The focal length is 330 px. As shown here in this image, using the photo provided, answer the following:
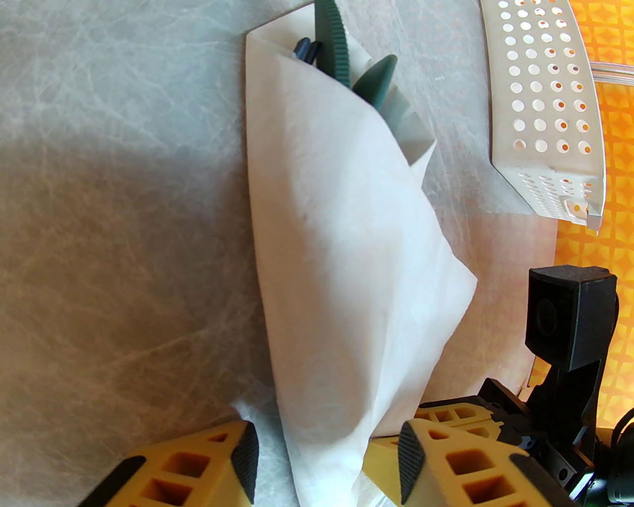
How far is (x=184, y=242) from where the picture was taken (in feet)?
0.240

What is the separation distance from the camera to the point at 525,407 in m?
0.144

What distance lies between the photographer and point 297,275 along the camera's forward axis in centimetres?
7.8

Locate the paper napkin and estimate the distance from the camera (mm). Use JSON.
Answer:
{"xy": [347, 248], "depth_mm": 78}

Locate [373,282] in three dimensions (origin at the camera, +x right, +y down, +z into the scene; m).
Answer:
(0.013, 0.005, 0.082)

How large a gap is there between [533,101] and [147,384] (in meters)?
0.246

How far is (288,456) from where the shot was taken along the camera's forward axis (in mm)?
106

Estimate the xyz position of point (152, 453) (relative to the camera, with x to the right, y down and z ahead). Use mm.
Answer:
(-41, 46, 62)

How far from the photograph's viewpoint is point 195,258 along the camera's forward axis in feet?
0.248

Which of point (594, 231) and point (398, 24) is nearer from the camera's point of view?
point (398, 24)

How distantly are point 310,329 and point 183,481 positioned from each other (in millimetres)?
48

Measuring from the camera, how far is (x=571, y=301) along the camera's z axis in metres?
0.107

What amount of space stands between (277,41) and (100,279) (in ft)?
0.254

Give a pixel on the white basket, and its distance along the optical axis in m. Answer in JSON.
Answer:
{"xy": [540, 98], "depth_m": 0.157}

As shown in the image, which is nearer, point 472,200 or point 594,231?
point 472,200

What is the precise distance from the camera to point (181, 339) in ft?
0.247

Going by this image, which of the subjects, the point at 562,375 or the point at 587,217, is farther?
the point at 587,217

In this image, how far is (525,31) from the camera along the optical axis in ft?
0.508

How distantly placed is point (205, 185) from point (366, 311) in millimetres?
50
